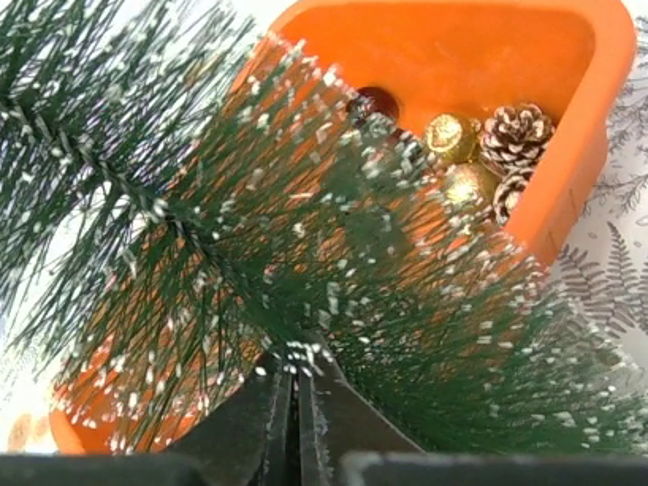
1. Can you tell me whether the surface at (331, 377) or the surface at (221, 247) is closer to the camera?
the surface at (331, 377)
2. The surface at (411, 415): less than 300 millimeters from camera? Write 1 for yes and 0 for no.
1
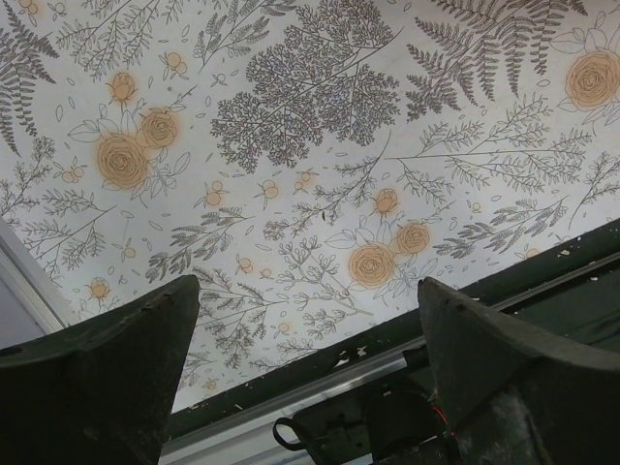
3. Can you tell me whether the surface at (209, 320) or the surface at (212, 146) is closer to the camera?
the surface at (212, 146)
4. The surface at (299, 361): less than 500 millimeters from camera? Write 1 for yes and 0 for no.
1
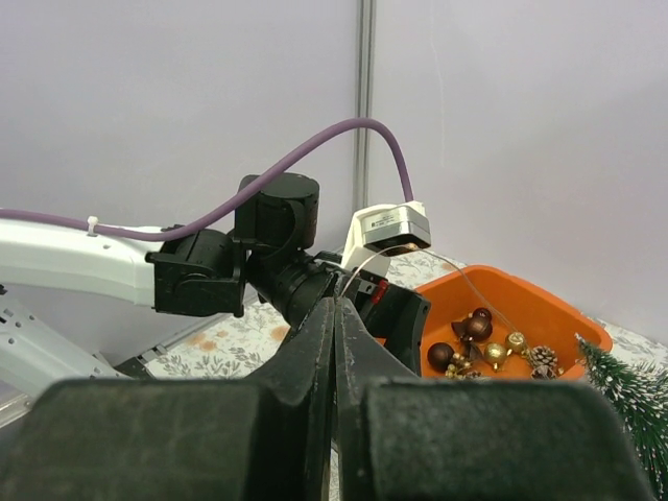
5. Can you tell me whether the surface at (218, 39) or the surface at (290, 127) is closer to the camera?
the surface at (218, 39)
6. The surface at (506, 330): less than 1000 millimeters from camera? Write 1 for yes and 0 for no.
1
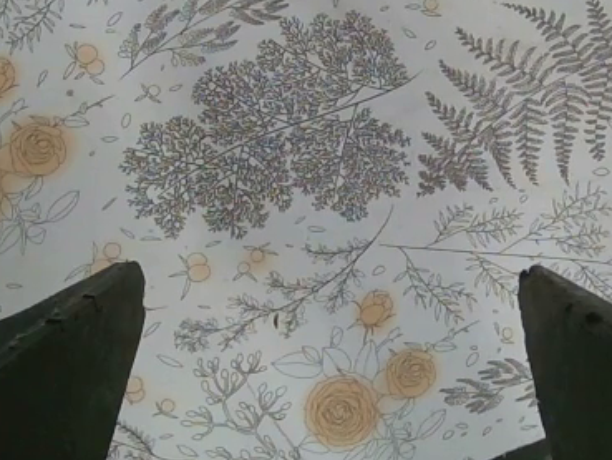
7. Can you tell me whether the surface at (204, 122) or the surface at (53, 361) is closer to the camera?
the surface at (53, 361)
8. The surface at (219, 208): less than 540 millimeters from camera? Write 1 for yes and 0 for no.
1
